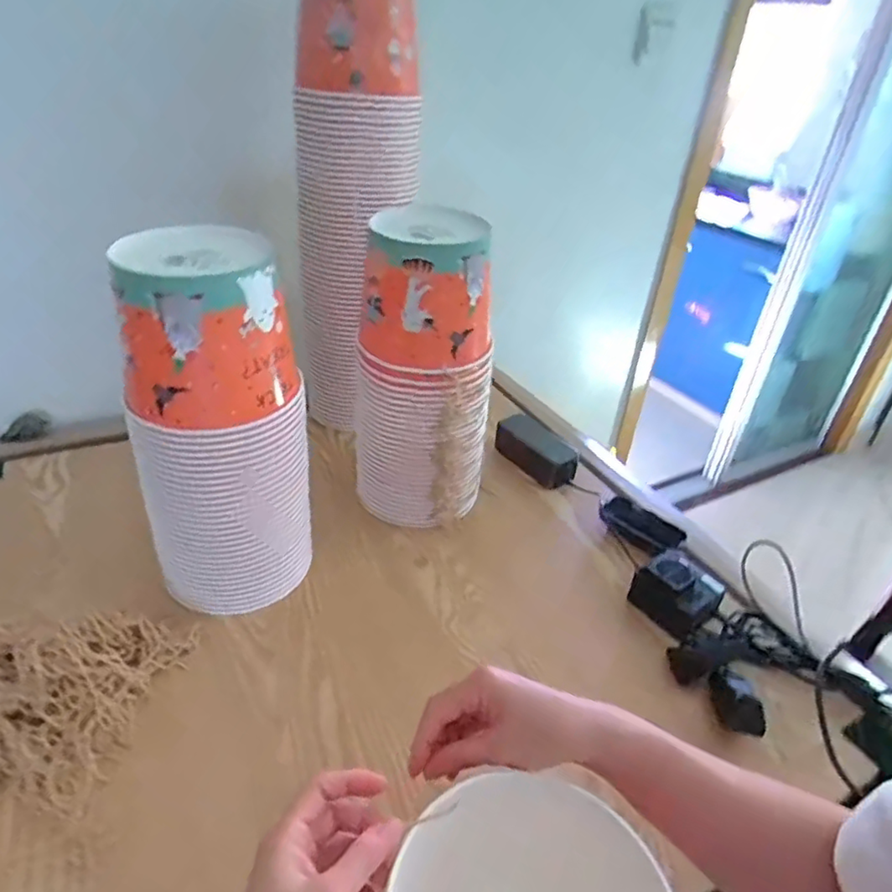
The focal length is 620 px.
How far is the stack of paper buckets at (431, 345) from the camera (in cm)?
73.0
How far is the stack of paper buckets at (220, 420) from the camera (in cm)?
59.6
